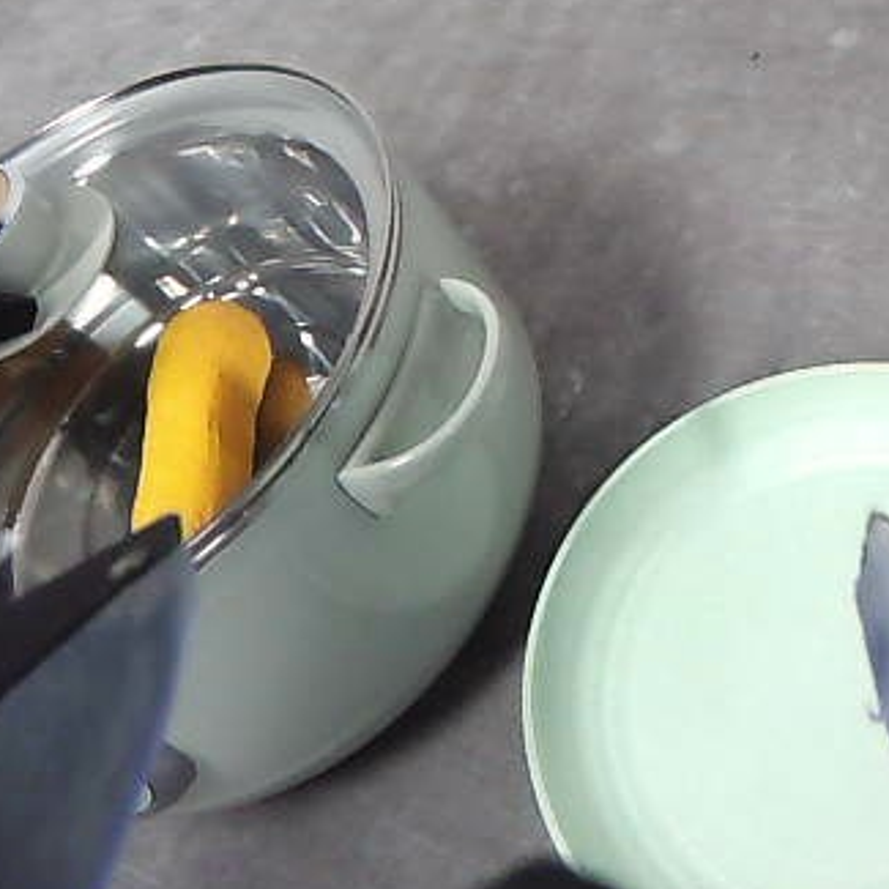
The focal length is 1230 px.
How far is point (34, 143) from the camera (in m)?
0.46
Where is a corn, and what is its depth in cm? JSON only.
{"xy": [209, 408], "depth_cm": 44.5}
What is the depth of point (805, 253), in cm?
48.4
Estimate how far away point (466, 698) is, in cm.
43.0
